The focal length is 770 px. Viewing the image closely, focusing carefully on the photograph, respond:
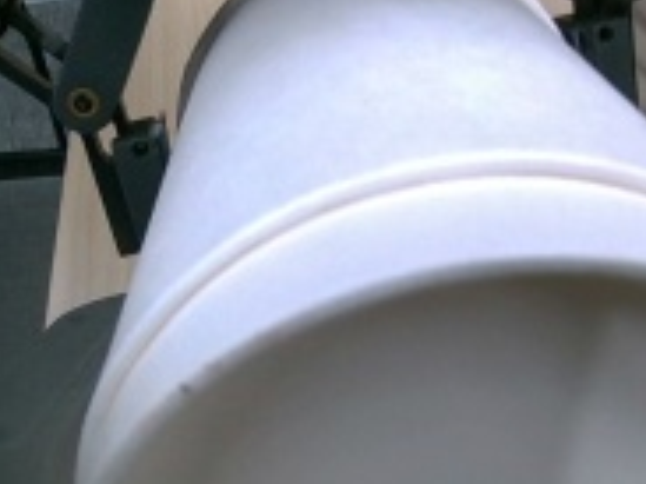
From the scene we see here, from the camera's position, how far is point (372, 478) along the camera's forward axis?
0.215 ft

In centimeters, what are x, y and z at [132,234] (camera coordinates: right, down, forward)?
(-3.4, -0.1, 14.1)

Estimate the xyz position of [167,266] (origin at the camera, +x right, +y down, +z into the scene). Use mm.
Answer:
(-12, 2, 62)

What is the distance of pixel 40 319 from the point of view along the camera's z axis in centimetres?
37.1

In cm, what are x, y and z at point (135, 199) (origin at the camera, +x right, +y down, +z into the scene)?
(-3.3, -0.7, 13.8)

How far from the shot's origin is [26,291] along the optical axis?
1.238ft

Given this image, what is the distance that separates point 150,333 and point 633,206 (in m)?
0.036

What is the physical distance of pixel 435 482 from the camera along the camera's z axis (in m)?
0.066

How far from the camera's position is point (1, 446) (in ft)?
0.225

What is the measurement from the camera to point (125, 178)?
136 millimetres

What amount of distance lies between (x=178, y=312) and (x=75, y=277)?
0.248m

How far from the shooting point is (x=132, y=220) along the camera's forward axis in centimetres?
14.0

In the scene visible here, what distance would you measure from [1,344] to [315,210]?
1.154ft

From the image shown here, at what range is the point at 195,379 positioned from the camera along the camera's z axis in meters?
0.051

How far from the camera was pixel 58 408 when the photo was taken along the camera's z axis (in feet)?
0.243
